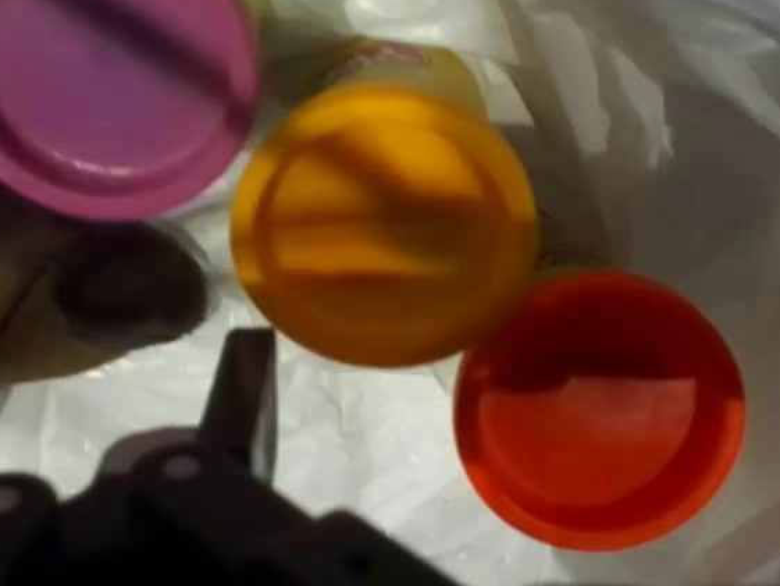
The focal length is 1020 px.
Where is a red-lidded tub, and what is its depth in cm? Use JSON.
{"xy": [598, 412], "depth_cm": 18.6}
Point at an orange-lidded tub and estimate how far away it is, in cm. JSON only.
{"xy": [384, 224], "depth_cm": 17.0}
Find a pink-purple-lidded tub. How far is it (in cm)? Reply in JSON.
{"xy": [93, 59], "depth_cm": 16.0}
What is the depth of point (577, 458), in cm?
18.8
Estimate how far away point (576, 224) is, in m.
0.214
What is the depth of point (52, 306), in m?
0.215
